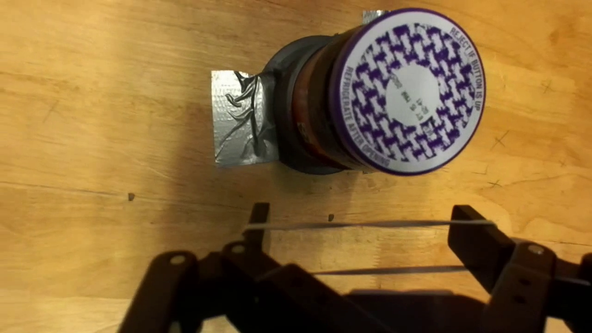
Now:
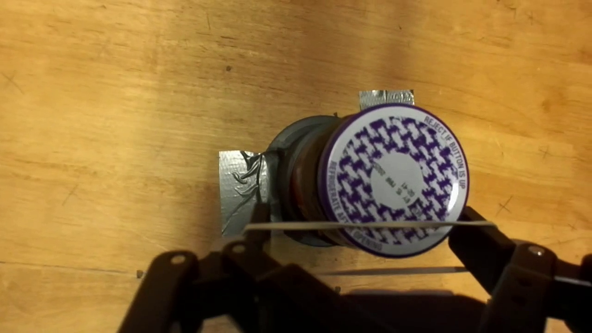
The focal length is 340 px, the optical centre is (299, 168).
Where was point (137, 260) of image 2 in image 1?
[127, 182]
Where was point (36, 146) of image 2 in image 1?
[8, 56]
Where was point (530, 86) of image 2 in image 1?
[541, 14]
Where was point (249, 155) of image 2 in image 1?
[244, 76]
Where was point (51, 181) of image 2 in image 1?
[28, 96]
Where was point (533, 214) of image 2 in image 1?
[526, 149]
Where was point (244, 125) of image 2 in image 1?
[238, 42]
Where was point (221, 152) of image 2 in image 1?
[213, 72]
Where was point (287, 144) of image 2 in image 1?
[285, 65]
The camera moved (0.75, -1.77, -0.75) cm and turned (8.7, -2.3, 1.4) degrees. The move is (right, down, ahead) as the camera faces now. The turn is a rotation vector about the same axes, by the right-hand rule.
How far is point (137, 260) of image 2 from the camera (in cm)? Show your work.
In image 1: (127, 182)
Lens distortion: small
Corrected for the turn = (127, 182) rotated by (-8.7, 2.3, -1.4) degrees = (142, 238)
Disparity in y = 238 - 260 = -22 px
Pixels from centre = 238 - 168 = 70 px
Depth = (focal length × move down - pixels from centre × move ahead) / disparity = (340 × (-1.77) - 70 × (-0.75)) / (-22) = (-601.8 - (-52.5)) / (-22) = -549.3 / (-22) = 25.0 cm
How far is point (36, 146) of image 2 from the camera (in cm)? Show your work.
In image 1: (8, 56)
Lens distortion: small
Corrected for the turn = (8, 56) rotated by (-8.7, 2.3, -1.4) degrees = (38, 120)
Disparity in y = 120 - 146 = -26 px
Pixels from centre = 120 - 168 = -48 px
Depth = (focal length × move down - pixels from centre × move ahead) / disparity = (340 × (-1.77) - (-48) × (-0.75)) / (-26) = (-601.8 - 36) / (-26) = -637.8 / (-26) = 24.5 cm
